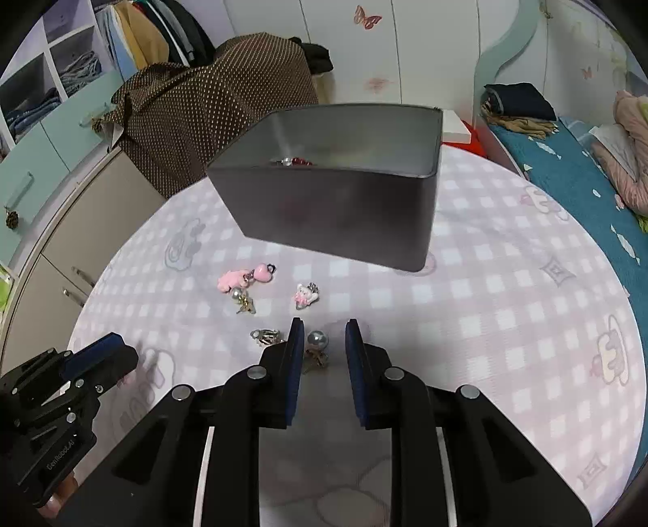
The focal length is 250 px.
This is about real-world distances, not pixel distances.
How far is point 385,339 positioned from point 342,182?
0.082 meters

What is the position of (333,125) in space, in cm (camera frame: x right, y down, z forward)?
(0.8, -11.1, 17.9)

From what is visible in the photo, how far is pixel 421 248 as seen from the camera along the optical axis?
0.419 feet

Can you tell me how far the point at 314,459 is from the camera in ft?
0.307

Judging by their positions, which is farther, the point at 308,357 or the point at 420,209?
the point at 308,357

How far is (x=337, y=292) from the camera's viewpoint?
14.8cm

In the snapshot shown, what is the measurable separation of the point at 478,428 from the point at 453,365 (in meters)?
0.062

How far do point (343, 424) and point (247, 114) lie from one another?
58.9 centimetres

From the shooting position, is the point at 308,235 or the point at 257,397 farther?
the point at 308,235

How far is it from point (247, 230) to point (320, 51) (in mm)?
1013

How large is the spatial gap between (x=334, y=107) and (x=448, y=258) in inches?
5.41

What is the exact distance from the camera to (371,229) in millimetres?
129

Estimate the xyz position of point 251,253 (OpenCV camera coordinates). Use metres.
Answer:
(-0.054, -0.008, 0.183)

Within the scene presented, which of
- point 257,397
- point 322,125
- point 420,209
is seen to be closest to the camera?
point 257,397

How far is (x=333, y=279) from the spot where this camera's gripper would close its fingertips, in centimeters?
3.7

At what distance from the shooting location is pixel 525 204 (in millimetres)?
153

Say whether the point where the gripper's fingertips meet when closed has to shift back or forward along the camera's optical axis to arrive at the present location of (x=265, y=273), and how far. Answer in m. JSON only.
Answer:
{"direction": "forward", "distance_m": 0.031}

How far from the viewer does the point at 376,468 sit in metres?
0.085

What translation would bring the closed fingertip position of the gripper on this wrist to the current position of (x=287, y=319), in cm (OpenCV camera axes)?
(-2.2, -0.4, 1.4)

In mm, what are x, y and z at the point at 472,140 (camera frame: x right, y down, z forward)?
(625, -517, 818)

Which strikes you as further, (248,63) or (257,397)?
(248,63)

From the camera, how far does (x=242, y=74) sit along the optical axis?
456 mm

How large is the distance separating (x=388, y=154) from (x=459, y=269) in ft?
0.348

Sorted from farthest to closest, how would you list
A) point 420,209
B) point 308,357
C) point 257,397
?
point 308,357, point 420,209, point 257,397

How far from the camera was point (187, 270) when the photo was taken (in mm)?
189

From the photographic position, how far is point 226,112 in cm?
46.3

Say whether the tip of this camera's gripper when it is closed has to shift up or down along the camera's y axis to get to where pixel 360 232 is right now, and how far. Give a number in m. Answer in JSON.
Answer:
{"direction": "up", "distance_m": 0.054}
